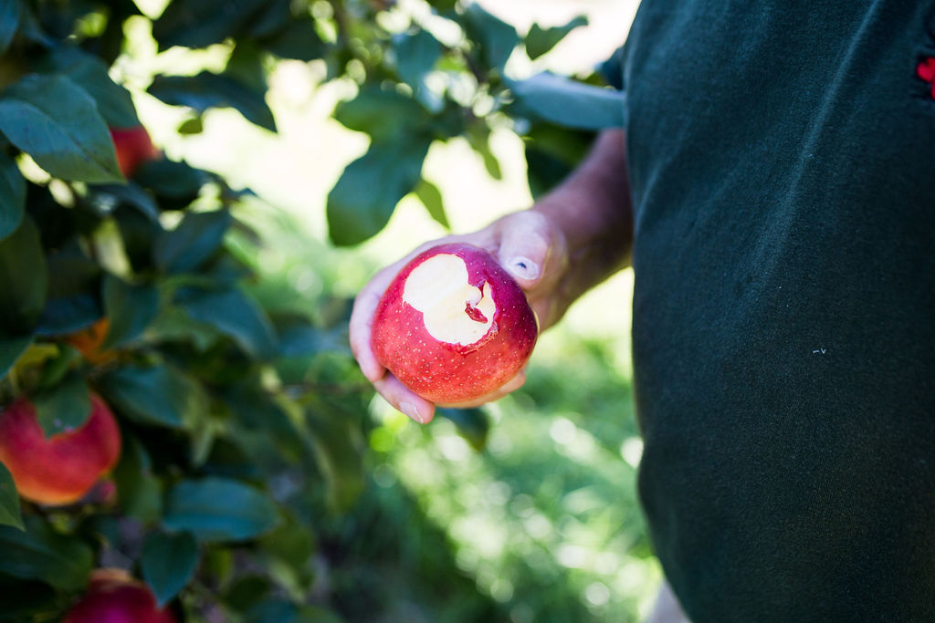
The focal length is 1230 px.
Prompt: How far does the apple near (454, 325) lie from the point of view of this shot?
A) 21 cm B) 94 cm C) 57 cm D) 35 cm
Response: C

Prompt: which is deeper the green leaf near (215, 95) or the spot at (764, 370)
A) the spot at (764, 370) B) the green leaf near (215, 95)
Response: B

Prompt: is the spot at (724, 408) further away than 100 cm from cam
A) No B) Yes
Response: A

